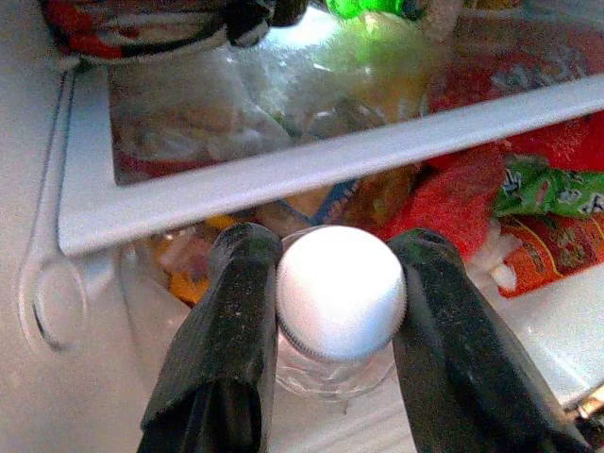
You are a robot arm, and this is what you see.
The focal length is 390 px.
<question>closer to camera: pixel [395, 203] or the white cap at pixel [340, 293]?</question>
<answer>white cap at pixel [340, 293]</answer>
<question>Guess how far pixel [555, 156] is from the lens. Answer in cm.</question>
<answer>37.6</answer>
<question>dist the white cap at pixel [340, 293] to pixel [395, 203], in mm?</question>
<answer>326</answer>
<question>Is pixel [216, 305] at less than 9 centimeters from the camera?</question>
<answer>Yes</answer>
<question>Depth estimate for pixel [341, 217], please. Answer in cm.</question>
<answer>38.5</answer>
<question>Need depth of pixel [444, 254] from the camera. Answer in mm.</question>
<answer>83</answer>
